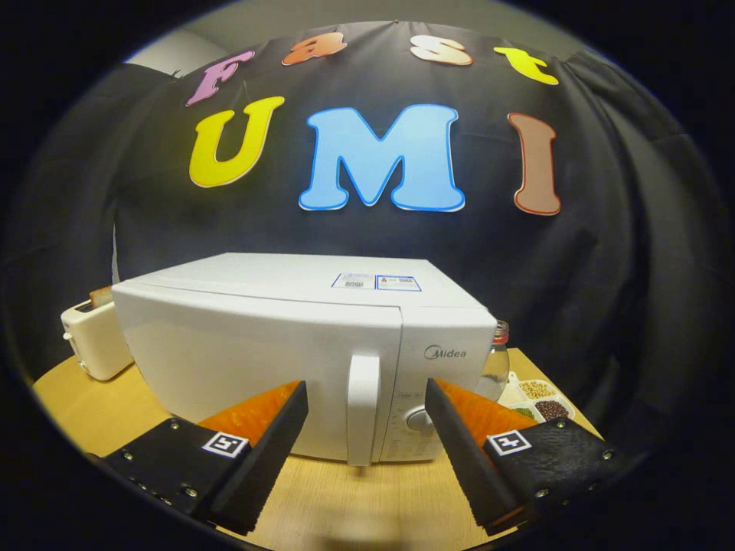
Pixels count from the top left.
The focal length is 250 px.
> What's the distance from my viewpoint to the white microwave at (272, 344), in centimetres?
16.3 cm
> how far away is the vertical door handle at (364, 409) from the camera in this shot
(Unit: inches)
5.7 in
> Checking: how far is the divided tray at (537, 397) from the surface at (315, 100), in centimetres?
88.6 cm
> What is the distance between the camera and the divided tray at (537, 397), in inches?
12.1 in
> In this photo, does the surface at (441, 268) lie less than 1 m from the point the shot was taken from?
yep
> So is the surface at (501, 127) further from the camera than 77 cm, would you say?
nope
